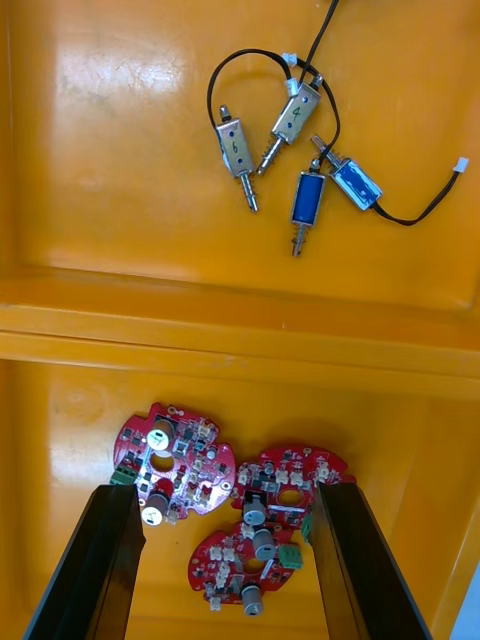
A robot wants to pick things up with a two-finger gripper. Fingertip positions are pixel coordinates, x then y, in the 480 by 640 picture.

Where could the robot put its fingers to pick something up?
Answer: [[207, 147], [335, 103]]

